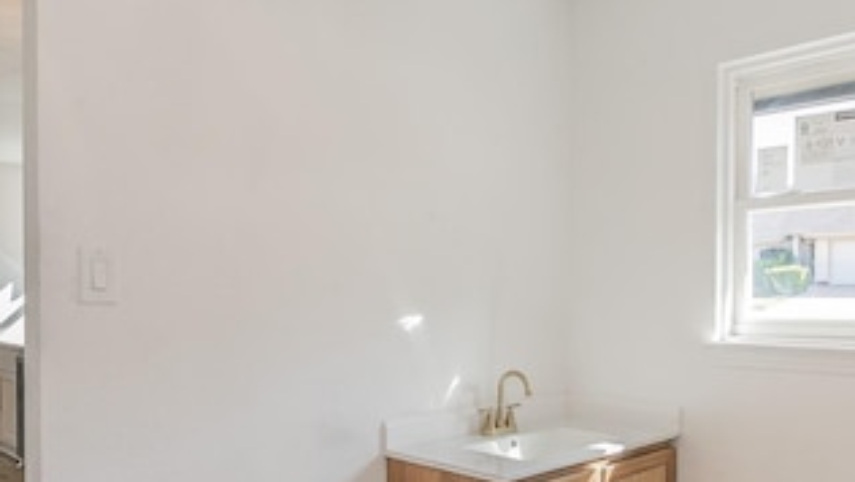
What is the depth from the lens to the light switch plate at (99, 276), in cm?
174.1
